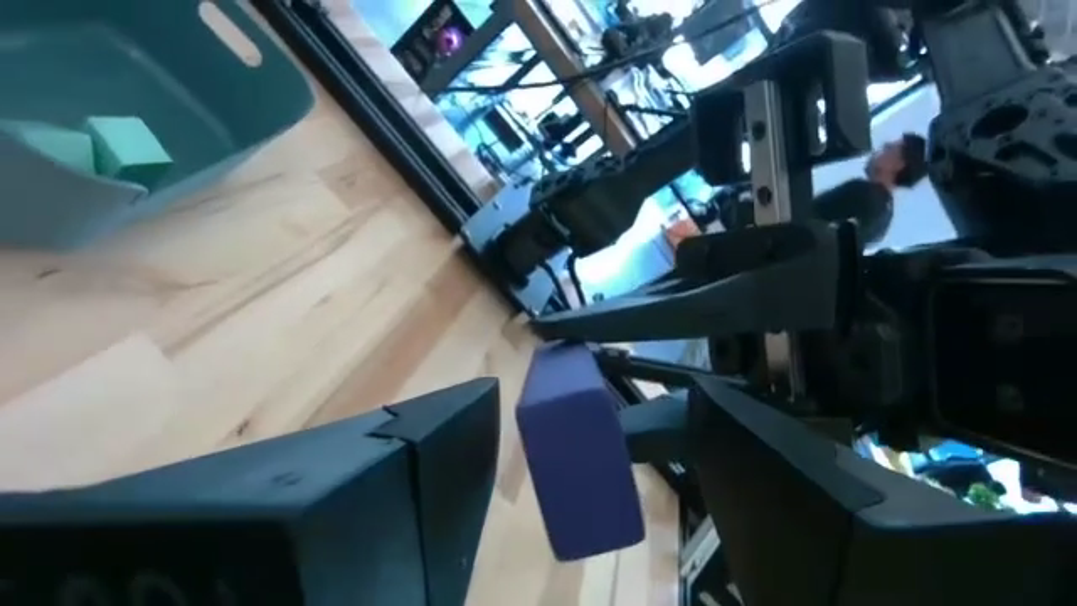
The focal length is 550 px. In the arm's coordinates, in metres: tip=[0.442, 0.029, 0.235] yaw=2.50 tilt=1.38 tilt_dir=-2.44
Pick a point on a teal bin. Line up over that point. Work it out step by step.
Teal bin: at (103, 58)
Where the gripper would land: below the image
Offset right in the image ≈ -0.192 m
Offset up in the image ≈ 0.299 m
Image right, in the arm's axes = (cos(yaw), sin(yaw)) = (cos(2.50), sin(2.50)) = (-0.801, 0.598)
Image up, in the arm's axes = (-sin(yaw), cos(yaw)) = (-0.598, -0.801)
Move = offset right · image right + offset up · image up = -0.192 · (-0.801, 0.598) + 0.299 · (-0.598, -0.801) = (-0.025, -0.354) m
Goal = tip + move = (0.442, 0.029) + (-0.025, -0.354) = (0.417, -0.325) m
Length of the move = √((-0.025)² + (-0.354)²) = 0.355 m
Lined up already (within 0.02 m)? 0.355 ≥ 0.02, so no
